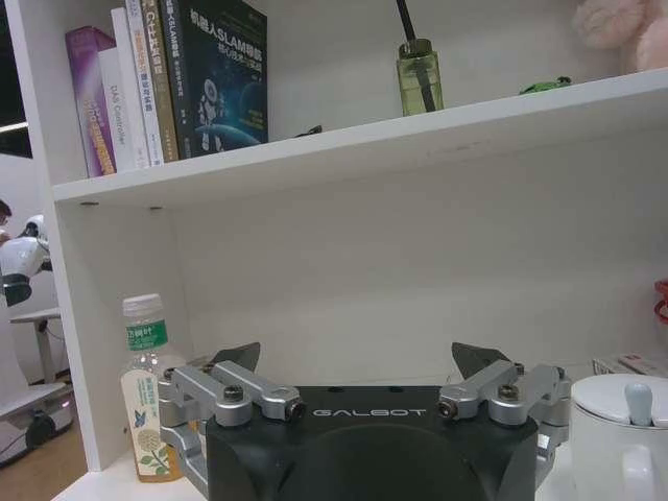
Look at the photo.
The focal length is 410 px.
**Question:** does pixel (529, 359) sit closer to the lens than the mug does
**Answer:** No.

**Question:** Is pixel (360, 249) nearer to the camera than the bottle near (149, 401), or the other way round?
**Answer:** The bottle near (149, 401).

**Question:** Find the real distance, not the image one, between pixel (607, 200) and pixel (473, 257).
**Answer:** About 20.1 cm.

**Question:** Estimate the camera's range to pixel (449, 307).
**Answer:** About 63.1 cm.

